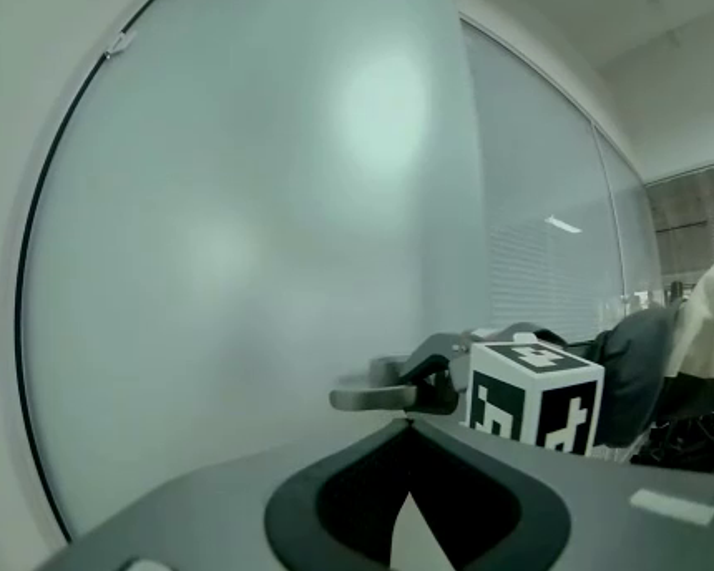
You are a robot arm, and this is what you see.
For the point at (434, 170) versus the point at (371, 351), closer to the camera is the point at (371, 351).
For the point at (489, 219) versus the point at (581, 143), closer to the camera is the point at (489, 219).
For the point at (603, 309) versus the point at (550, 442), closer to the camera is the point at (550, 442).
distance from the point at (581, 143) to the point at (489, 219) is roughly 1043 millimeters
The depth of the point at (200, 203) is 426 millimeters.
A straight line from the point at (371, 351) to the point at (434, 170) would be 451 millimeters long.
